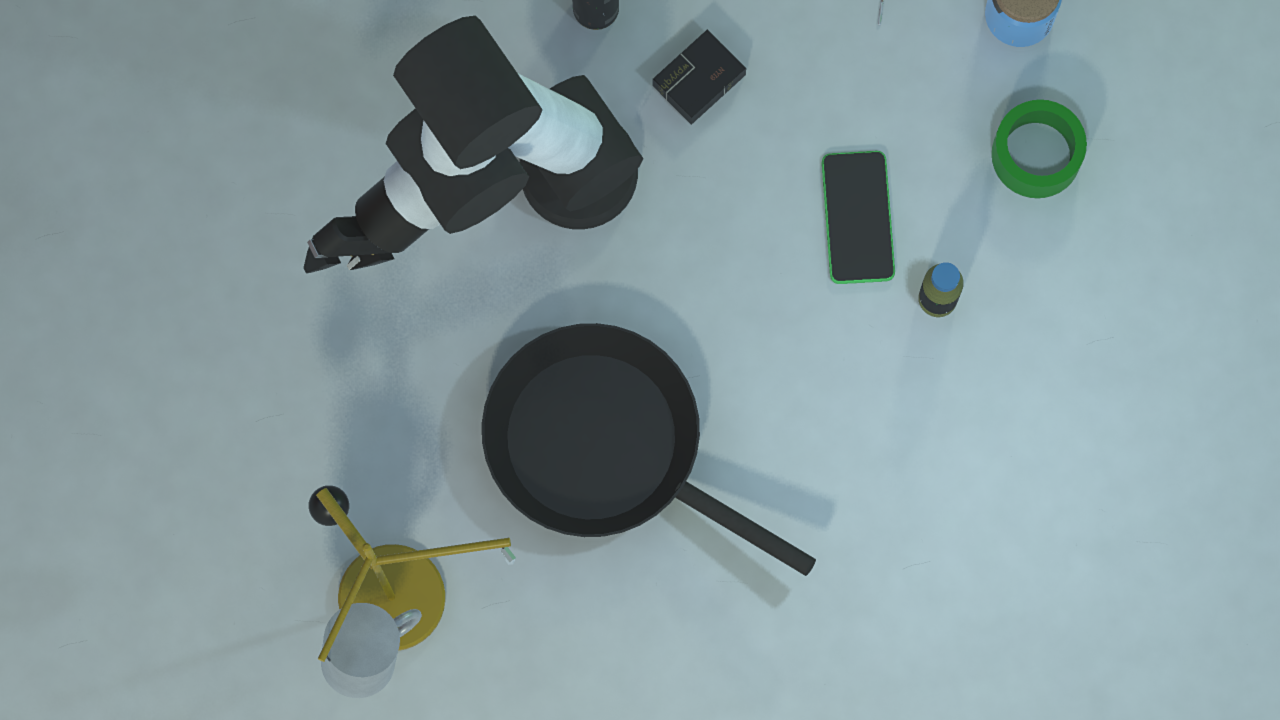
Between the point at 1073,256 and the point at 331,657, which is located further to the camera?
the point at 1073,256

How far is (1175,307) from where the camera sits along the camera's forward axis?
144.82 inches

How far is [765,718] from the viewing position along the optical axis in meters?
3.578

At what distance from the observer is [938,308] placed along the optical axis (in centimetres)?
363.6

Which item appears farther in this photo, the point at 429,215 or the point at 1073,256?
the point at 1073,256

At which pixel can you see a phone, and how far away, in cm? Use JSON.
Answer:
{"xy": [858, 217], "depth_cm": 369.3}

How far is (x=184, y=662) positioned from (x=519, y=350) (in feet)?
1.644

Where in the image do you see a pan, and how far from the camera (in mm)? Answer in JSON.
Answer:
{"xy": [602, 437], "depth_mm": 3642}

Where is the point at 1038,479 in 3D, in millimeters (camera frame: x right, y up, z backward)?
(441, -132, -3635)

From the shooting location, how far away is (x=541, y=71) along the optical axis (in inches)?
147.26

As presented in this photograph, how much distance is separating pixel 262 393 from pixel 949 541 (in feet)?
2.559

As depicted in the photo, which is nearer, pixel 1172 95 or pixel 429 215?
pixel 429 215

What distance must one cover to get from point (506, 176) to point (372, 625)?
482 mm

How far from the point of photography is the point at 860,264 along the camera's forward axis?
3.681 metres

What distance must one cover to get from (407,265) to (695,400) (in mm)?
365

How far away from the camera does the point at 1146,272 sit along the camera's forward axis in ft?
12.098

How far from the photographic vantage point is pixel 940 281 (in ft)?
11.742

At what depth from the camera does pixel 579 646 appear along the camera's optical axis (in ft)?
11.795

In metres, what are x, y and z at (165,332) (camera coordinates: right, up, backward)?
(-0.531, 0.031, -3.674)
